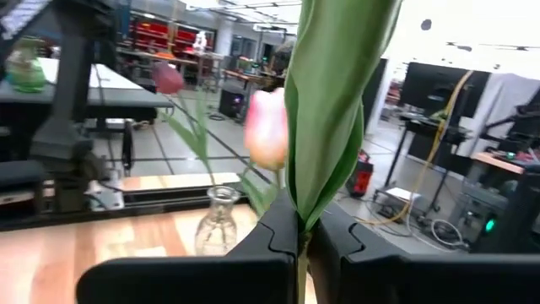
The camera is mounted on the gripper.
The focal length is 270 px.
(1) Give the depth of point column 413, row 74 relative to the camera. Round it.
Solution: 292 centimeters
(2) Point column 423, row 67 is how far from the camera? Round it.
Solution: 284 centimeters
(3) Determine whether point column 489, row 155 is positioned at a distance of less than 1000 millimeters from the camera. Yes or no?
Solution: no
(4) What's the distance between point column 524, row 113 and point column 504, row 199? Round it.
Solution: 103 centimeters
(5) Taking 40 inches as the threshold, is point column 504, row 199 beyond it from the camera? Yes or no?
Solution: yes
